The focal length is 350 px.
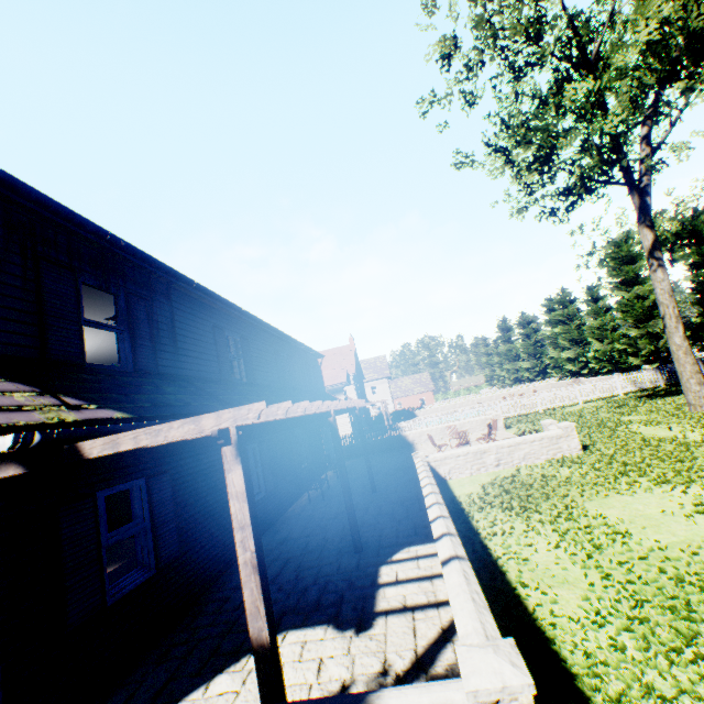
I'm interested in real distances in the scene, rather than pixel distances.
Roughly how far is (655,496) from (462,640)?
276 inches

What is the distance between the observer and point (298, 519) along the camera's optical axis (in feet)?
35.7

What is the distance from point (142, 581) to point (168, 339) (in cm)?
462

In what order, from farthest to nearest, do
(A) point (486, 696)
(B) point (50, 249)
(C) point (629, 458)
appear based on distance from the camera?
(C) point (629, 458)
(B) point (50, 249)
(A) point (486, 696)

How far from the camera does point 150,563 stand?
598 centimetres

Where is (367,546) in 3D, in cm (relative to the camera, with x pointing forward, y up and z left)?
(768, -423, -35)

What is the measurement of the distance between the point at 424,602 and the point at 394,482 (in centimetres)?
805

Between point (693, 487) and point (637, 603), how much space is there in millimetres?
4364

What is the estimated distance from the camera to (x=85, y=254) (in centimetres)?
610

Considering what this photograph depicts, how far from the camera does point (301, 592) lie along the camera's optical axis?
6.26m

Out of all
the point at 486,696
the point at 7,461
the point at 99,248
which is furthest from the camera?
the point at 99,248

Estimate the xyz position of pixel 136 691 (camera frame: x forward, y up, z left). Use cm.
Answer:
(458, -442, 280)

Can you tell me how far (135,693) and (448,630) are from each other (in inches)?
162

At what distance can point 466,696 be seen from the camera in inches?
93.1

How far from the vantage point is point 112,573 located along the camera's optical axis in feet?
31.5

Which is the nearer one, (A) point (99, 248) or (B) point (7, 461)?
(B) point (7, 461)

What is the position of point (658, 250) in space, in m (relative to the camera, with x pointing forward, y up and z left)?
(14.70, 4.25, -12.80)

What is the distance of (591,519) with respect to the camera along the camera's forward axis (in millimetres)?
7094

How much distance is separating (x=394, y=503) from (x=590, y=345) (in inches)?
1641

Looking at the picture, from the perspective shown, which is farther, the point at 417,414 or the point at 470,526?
the point at 417,414

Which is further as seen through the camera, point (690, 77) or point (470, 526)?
point (690, 77)

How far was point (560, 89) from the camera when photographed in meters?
14.8

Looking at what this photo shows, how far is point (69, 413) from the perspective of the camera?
3896 millimetres
